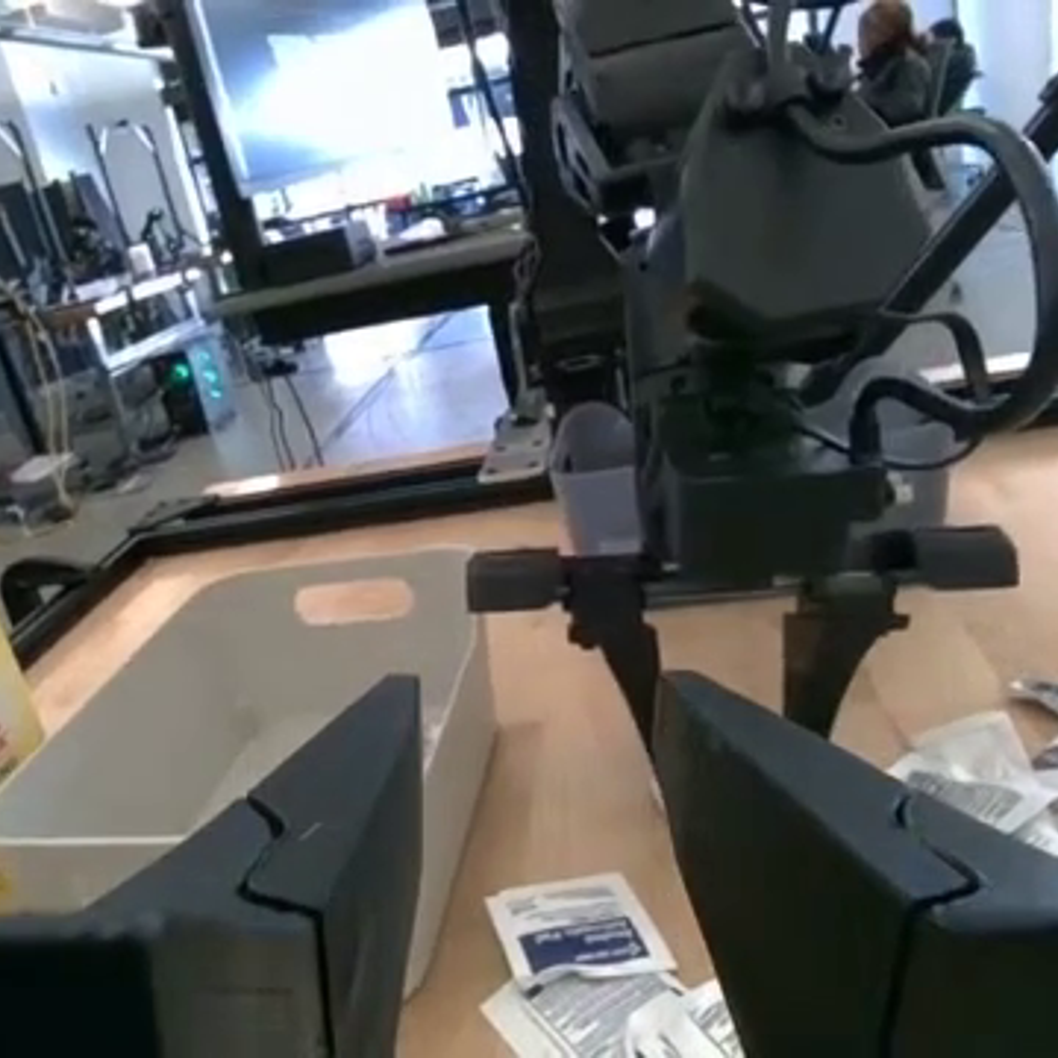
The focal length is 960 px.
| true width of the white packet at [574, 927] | 0.048m |
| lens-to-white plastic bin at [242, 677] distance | 0.462m |
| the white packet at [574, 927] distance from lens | 0.300m |
